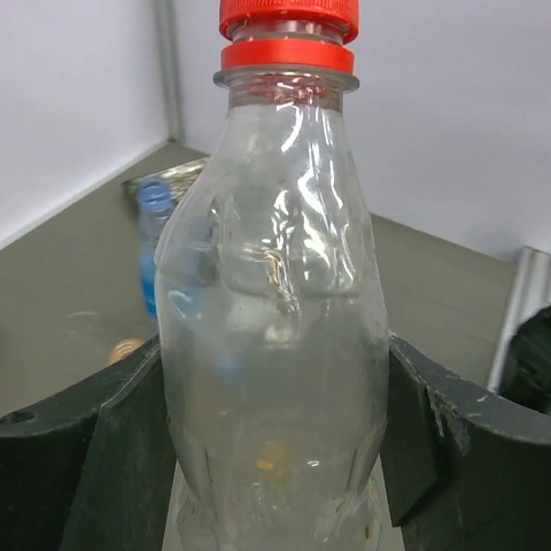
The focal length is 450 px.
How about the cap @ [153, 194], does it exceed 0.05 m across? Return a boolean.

False

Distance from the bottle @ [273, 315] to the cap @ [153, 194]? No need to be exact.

I get 0.39 m.

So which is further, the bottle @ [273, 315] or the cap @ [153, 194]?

The cap, it's more distant.

